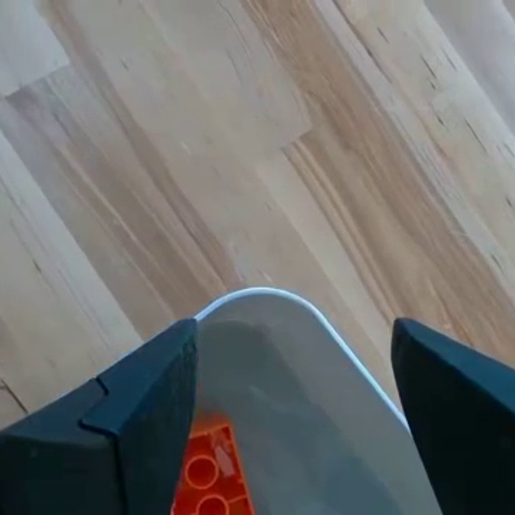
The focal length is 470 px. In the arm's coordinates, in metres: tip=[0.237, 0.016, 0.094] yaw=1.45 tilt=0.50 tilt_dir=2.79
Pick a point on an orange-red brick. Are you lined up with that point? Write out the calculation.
Orange-red brick: at (205, 465)
Going straight down, the gripper lands at: (250, 328)
Error right in the image ≈ -0.020 m
Error up in the image ≈ -0.056 m
Image right, in the arm's axes = (cos(yaw), sin(yaw)) = (cos(1.45), sin(1.45)) = (0.121, 0.993)
Image up, in the arm's axes = (-sin(yaw), cos(yaw)) = (-0.993, 0.121)
Move = error right * image right + error up * image up = -0.020 * (0.121, 0.993) + (-0.056) * (-0.993, 0.121) = (0.053, -0.027) m
Goal = tip + move = (0.237, 0.016) + (0.053, -0.027) = (0.290, -0.011) m
Length of the move = sqrt(0.053^2 + (-0.027)^2) = 0.059 m
Lined up (within 0.02 m)? 0.059 >= 0.02, so no
